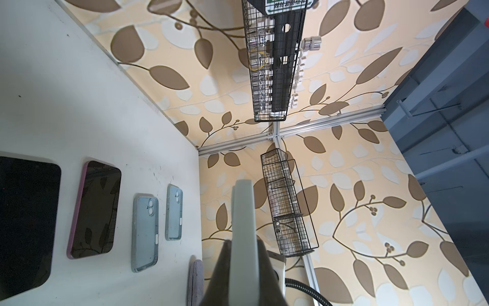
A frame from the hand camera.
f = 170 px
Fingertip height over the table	28.6 centimeters
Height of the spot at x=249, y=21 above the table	33.0 centimeters
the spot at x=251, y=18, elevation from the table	33.4 centimeters
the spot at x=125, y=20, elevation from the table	7.1 centimeters
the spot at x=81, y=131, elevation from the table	0.0 centimeters
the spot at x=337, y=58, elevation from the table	60.9 centimeters
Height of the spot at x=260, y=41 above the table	34.5 centimeters
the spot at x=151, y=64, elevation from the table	6.0 centimeters
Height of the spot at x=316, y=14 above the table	51.0 centimeters
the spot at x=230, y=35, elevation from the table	28.9 centimeters
